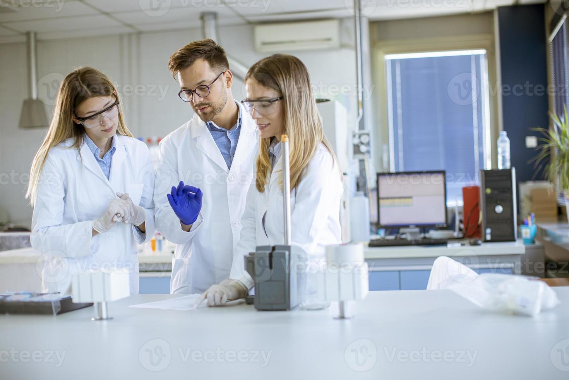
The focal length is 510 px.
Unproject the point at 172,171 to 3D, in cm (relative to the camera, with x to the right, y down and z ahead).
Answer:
(-44, -7, 202)

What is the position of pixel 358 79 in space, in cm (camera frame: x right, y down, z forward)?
(57, -85, 396)

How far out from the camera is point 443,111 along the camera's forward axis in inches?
209

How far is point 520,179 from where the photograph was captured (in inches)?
192

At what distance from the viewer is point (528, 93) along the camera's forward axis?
4.87 m

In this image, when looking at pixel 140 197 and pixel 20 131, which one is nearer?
pixel 140 197

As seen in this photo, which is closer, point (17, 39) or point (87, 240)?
point (87, 240)

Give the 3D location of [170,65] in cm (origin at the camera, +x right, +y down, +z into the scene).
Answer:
(-44, -47, 195)

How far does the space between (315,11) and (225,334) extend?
447 centimetres

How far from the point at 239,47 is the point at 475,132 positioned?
2595 mm

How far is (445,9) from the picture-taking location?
497 cm

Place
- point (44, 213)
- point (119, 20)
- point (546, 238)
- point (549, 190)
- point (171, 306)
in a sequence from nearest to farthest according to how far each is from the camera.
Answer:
1. point (171, 306)
2. point (44, 213)
3. point (546, 238)
4. point (549, 190)
5. point (119, 20)

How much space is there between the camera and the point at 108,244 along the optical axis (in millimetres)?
1829

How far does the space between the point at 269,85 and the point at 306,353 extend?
0.85 metres

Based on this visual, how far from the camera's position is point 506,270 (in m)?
3.01

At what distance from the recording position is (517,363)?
918 mm

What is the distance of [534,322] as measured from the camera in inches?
38.8

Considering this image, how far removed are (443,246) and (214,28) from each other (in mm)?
3265

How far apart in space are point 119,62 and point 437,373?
5389 mm

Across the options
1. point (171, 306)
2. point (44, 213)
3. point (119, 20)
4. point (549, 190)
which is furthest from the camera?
point (119, 20)

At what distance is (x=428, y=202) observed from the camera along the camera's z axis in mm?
3518

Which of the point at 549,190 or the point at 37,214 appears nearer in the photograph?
the point at 37,214

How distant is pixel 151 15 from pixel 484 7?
3226mm
